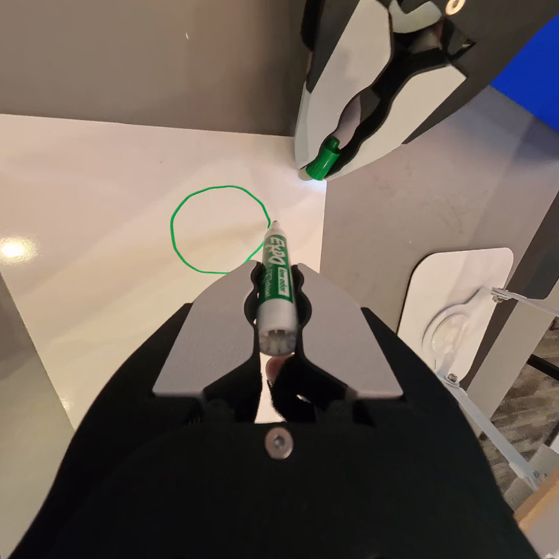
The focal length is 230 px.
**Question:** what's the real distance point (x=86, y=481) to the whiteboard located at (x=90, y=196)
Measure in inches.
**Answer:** Close to 6.4 inches.

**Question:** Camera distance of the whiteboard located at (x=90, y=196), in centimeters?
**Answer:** Roughly 15.1 centimeters from the viewpoint.

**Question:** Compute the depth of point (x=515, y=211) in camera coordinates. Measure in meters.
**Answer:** Around 0.283 meters.

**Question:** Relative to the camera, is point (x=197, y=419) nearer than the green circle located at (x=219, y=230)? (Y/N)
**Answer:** Y

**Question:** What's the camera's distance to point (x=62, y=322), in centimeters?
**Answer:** Estimated at 17.2 centimeters.

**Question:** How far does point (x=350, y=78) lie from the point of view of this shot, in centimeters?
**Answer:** Maybe 11.9 centimeters.

